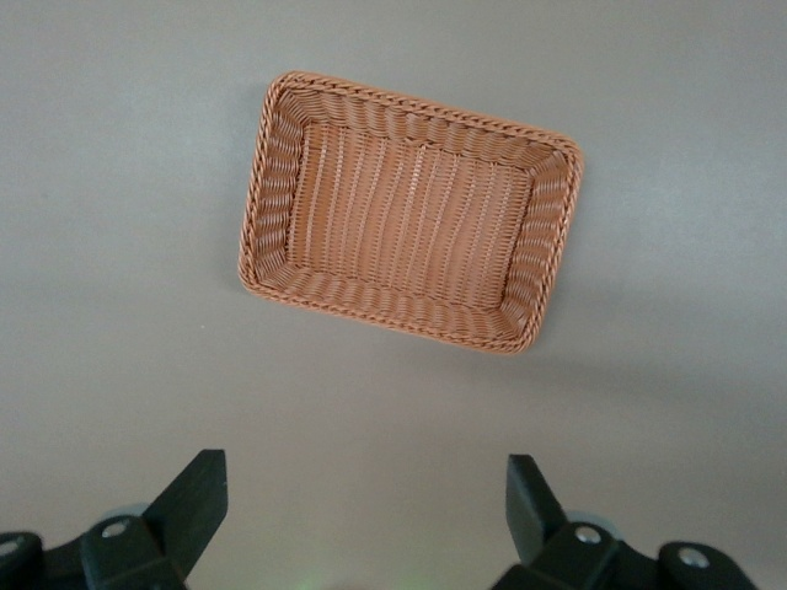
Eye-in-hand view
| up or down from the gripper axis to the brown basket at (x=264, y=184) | up |
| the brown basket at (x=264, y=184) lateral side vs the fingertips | left |
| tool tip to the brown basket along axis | 38 cm |
